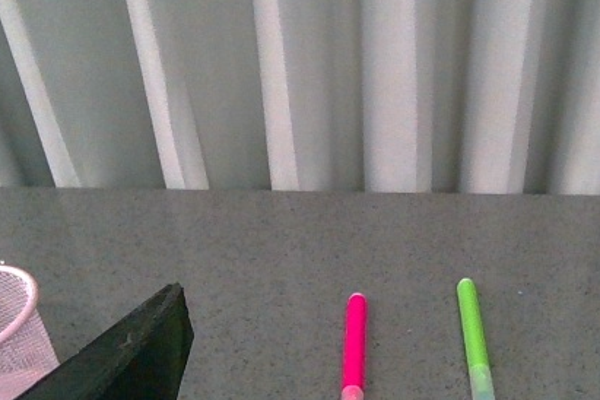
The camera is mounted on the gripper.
1. left or right of the gripper, the pink pen at (352, 364)?
Left.
2. gripper pushed 100 mm where it points... still short of the pink pen at (352, 364)?
Yes.
3. Camera frame question: should the TCP go up or down to point at the pink pen at (352, 364)?
Down.
